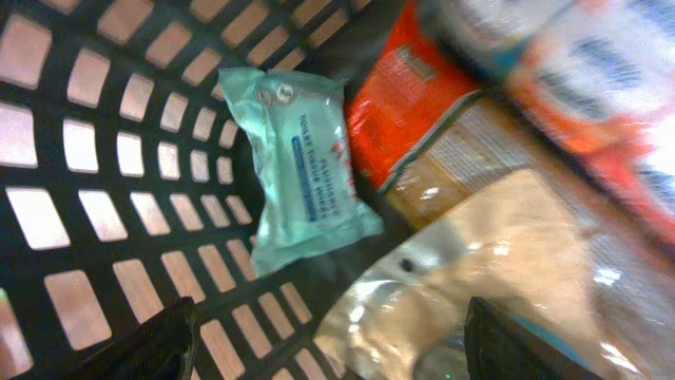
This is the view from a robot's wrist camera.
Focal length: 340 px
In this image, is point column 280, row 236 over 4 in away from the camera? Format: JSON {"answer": true}
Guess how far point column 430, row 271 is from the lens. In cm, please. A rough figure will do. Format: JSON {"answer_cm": 17}
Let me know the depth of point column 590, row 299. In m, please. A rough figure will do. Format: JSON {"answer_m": 0.14}
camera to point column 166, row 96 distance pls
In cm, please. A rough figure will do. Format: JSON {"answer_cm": 17}
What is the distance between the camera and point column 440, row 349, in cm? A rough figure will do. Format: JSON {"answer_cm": 17}
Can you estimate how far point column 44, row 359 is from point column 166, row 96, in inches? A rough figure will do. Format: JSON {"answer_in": 5}
